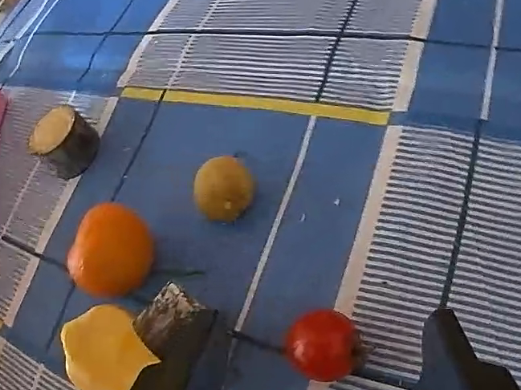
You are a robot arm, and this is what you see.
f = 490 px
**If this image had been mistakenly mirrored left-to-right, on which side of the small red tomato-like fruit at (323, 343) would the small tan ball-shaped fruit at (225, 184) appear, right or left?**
right

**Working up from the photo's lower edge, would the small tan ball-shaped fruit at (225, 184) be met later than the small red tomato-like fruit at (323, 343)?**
yes

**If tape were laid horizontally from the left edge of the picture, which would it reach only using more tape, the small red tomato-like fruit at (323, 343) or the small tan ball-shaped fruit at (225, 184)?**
the small red tomato-like fruit

